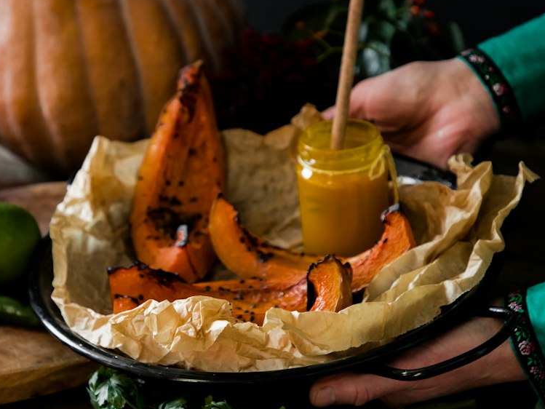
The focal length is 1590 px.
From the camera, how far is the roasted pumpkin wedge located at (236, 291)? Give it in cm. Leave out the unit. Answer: 111.1
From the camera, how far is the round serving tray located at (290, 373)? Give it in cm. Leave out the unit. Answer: 101.0
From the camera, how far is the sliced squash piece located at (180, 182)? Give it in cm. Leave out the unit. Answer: 125.2
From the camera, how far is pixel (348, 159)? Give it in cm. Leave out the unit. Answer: 117.3
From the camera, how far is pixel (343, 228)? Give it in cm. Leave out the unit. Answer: 118.8
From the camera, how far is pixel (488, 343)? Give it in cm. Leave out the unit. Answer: 103.7
